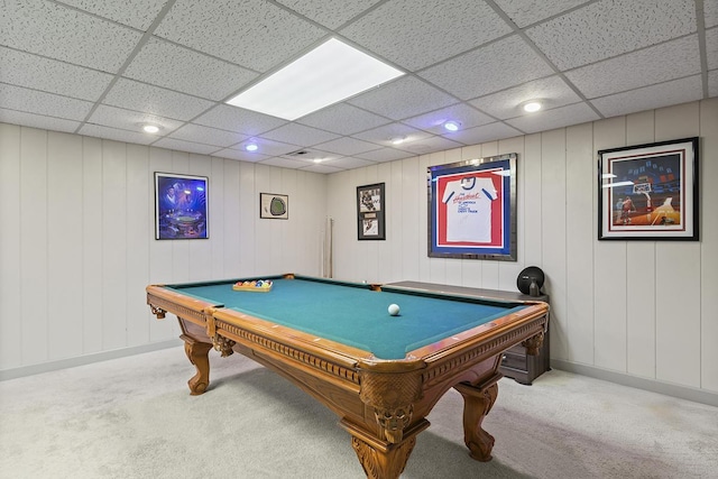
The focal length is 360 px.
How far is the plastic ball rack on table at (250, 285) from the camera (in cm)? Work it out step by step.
Edges: (232, 285), (272, 285)
Actual size ≈ 35.6 cm
Apparent size = 272 - 232 = 40 px
Depth = focal length × actual size / apparent size = 360 × 35.6 / 40 = 320.4 cm
